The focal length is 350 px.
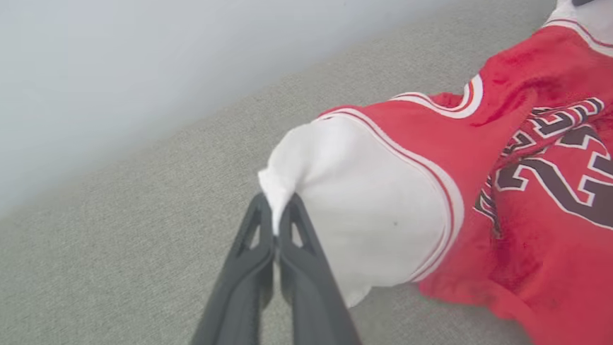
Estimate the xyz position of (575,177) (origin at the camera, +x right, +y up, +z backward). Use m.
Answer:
(0.184, -0.004, -0.238)

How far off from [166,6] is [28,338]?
1.330 feet

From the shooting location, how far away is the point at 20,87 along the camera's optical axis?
16.72 inches

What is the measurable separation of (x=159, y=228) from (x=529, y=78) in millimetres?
342

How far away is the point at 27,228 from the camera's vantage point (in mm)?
344

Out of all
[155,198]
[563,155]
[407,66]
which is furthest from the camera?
[407,66]

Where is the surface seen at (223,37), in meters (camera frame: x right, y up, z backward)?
(-0.124, 0.203, -0.516)

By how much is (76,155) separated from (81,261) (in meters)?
0.287

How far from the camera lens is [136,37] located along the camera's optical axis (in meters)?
0.457

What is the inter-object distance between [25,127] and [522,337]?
23.74 inches

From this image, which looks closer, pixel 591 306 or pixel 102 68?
pixel 591 306

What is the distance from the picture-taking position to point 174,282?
26.9cm

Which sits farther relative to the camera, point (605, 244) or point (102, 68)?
point (102, 68)

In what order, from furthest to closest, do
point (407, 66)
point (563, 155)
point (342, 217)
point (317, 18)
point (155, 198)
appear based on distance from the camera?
point (317, 18) > point (407, 66) > point (155, 198) > point (563, 155) > point (342, 217)

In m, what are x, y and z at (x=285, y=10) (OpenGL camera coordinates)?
(-0.033, 0.251, -0.534)

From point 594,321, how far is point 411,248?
12.7 centimetres

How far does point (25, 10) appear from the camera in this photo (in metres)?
0.380

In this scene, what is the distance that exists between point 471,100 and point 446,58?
11.7 centimetres

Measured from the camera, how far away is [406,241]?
14.1 cm

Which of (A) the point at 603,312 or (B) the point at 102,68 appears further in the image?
(B) the point at 102,68

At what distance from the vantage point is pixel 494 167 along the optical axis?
260 millimetres

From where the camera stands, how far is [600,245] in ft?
0.649

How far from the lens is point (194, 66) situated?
0.522 m
